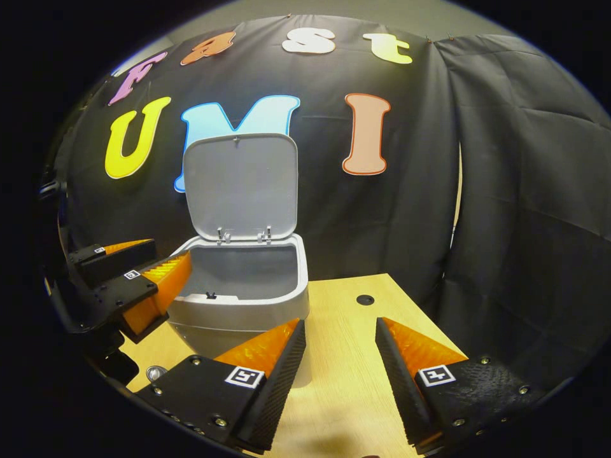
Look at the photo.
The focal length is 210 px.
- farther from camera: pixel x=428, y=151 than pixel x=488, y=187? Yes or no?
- yes
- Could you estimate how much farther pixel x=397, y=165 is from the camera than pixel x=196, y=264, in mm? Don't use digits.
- two hundred forty-nine millimetres
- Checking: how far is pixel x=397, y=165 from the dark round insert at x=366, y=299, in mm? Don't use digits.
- four hundred ninety-three millimetres
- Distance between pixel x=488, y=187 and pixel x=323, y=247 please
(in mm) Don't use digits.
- five hundred eighty-eight millimetres
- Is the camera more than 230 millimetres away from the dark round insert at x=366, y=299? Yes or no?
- yes
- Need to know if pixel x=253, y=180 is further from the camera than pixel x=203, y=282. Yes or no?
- no
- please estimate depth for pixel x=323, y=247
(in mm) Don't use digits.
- six hundred thirty-seven millimetres
